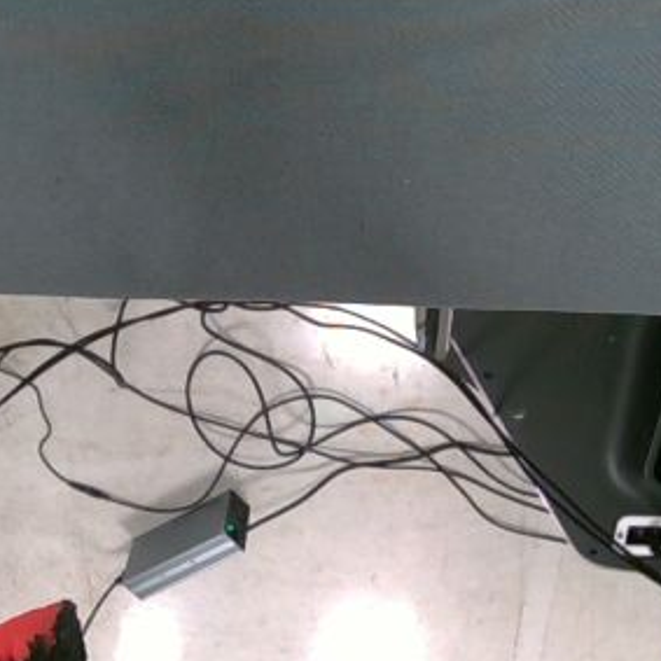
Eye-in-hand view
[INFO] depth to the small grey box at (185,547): 54.1 in
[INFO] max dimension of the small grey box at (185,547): 9.3 in
